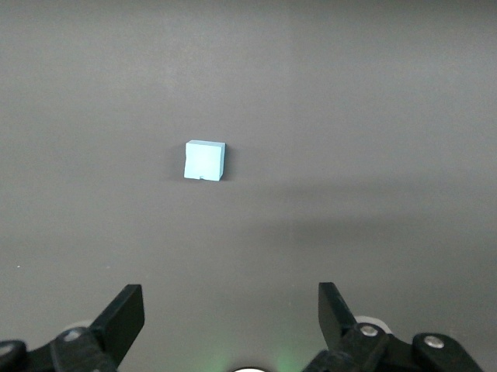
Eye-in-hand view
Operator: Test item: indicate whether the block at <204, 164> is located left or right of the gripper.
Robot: left
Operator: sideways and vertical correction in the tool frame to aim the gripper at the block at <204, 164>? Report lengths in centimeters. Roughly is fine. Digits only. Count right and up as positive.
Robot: (-7, 7)
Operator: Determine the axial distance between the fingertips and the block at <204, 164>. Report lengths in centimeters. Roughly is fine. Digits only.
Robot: 35
